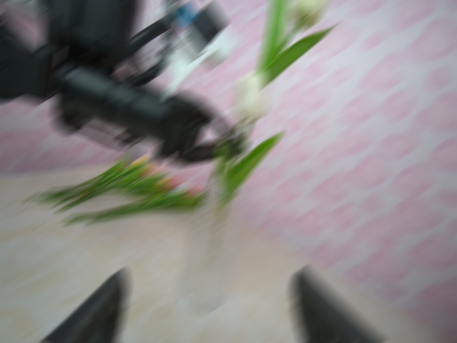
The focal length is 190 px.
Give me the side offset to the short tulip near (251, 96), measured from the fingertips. 46 mm right
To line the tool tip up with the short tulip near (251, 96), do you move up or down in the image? Up
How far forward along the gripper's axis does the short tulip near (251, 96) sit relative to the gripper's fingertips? 148 mm
